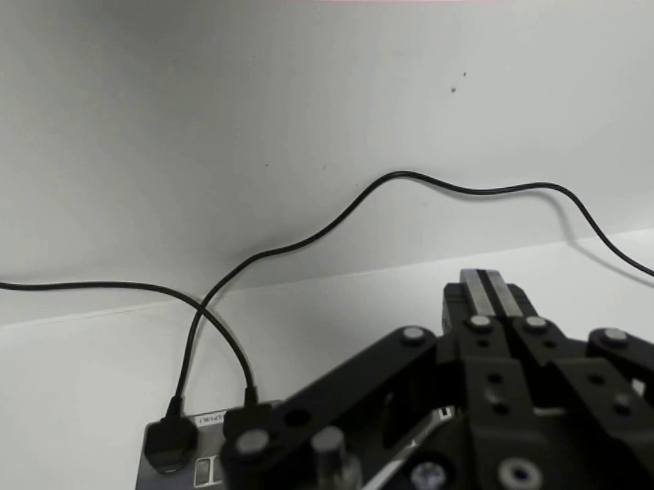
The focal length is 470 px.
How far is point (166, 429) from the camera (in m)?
0.476
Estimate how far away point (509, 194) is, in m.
0.586
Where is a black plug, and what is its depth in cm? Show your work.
Pixel: (170, 434)
Edge pixels: (155, 422), (192, 455)
Size in the image = sqrt((192 - 155)**2 + (455 - 422)**2) = 50 px
Physical size ~ 5.2 cm
Depth = focal length * physical size / size in the image = 470 * 5.2 / 50 = 48.9 cm
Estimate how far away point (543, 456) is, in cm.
7.6
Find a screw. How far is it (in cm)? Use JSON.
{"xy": [428, 470], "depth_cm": 7.9}
